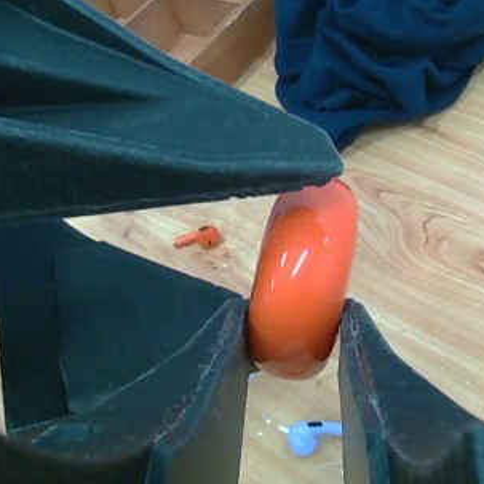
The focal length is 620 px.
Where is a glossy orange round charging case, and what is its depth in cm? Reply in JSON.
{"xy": [310, 242], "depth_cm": 12.8}
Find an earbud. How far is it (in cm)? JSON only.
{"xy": [302, 436], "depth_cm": 31.0}
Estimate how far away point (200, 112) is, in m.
0.120
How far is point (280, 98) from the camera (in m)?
0.476
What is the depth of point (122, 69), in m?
0.125
